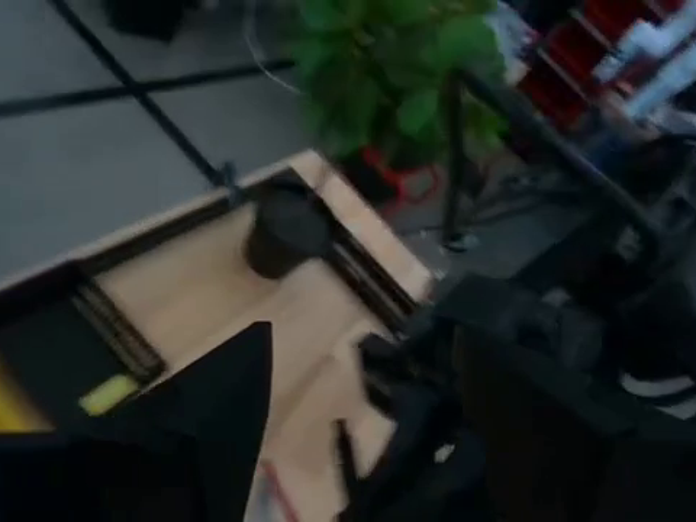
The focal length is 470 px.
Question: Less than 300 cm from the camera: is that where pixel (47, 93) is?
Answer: Yep

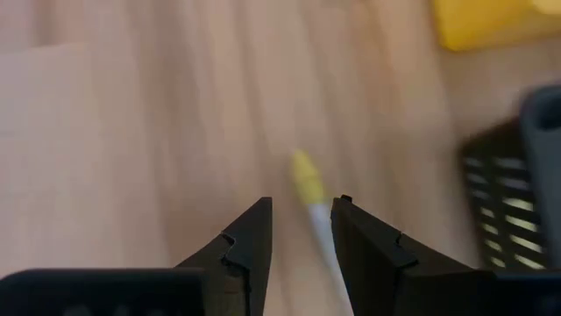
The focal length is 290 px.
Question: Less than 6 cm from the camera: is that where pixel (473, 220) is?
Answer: Nope

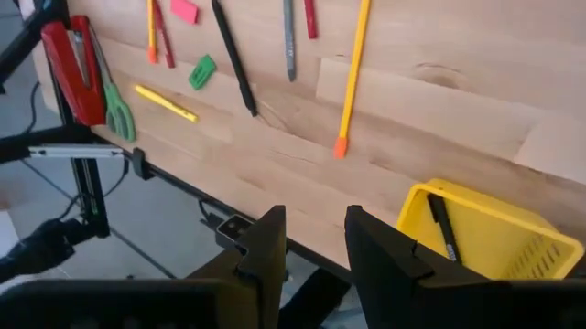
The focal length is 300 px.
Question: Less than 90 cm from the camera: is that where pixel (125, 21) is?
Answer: Yep

